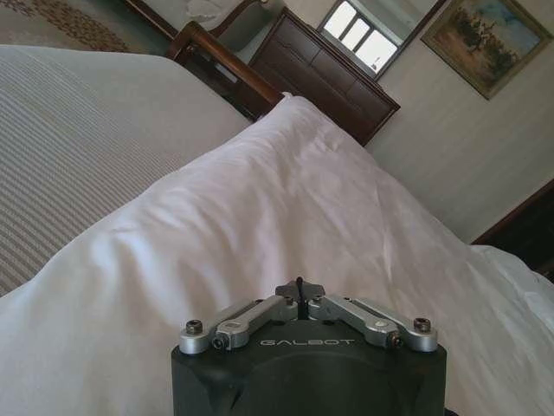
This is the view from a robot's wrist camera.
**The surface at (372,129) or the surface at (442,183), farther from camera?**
the surface at (442,183)

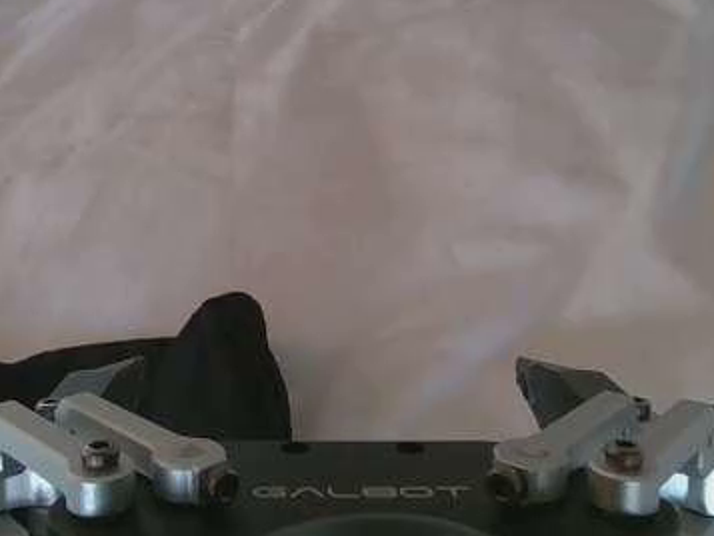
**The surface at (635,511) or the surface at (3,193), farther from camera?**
the surface at (3,193)

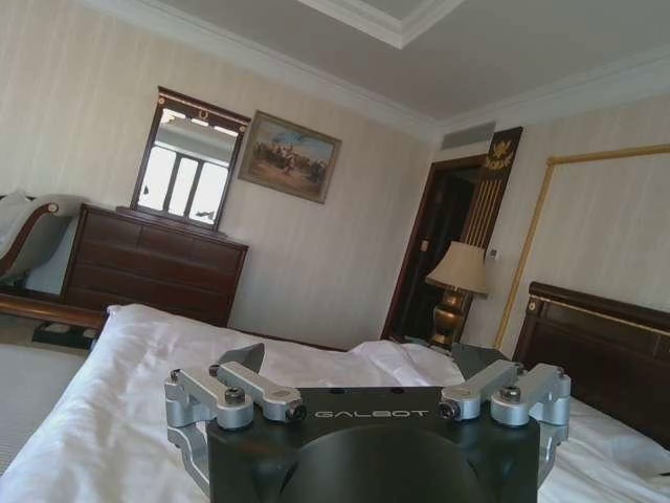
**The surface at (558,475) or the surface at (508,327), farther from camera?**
the surface at (508,327)

